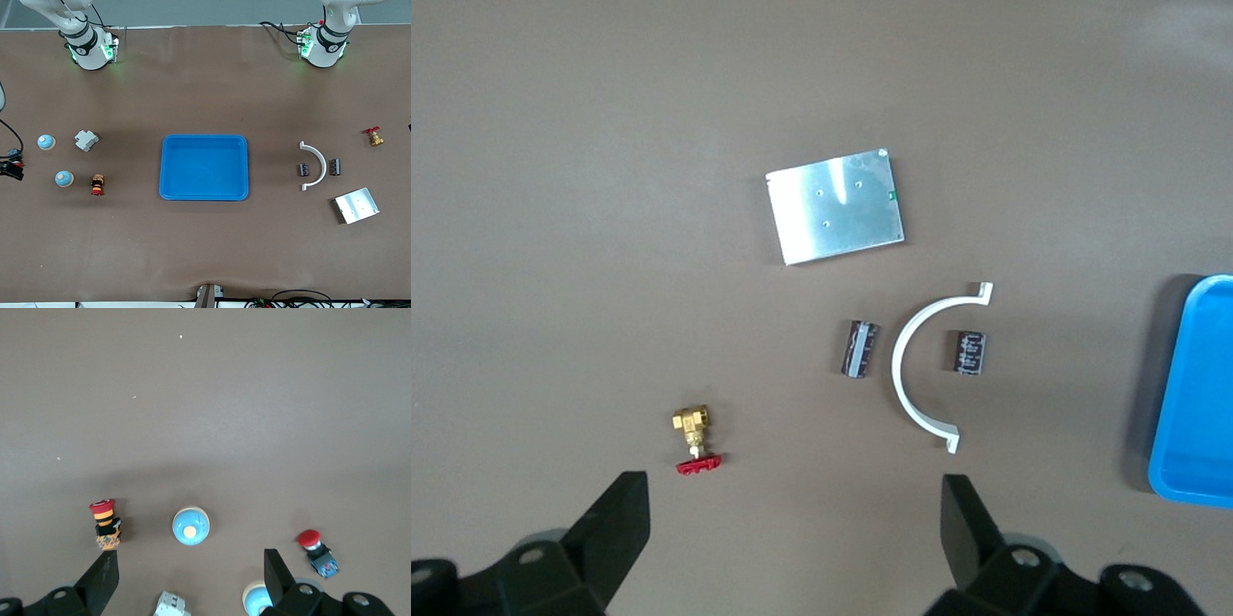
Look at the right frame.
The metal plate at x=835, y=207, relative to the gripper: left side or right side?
Right.
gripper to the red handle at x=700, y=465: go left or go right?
Left.
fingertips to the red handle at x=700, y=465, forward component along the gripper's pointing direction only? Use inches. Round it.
About 16 in.
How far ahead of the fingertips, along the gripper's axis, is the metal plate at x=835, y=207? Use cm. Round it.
About 38 cm.
